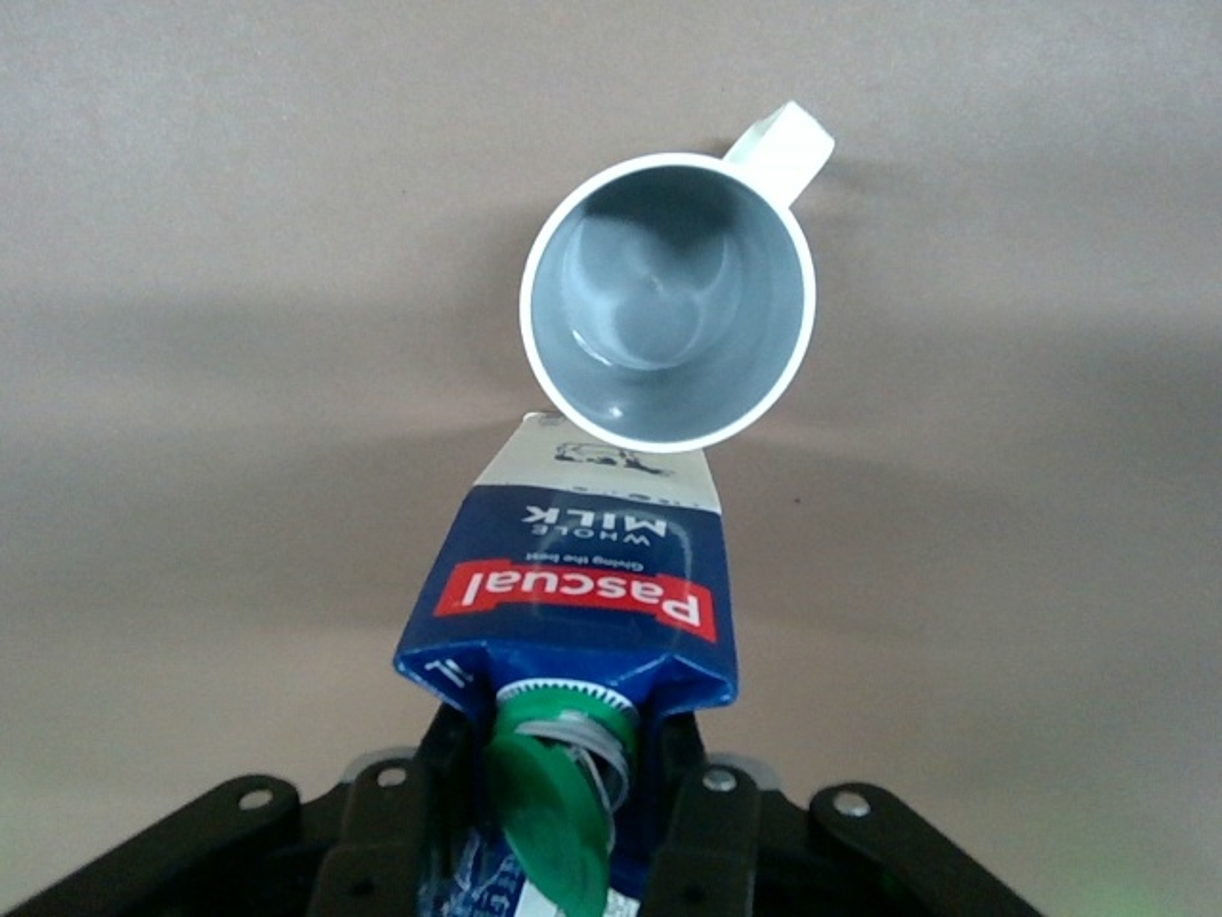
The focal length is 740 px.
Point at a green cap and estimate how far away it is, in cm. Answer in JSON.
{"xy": [554, 816], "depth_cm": 12.7}
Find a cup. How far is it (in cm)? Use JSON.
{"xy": [669, 281], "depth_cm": 28.8}
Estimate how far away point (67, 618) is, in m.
0.345
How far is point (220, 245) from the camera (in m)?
0.290
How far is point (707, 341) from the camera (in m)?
0.289
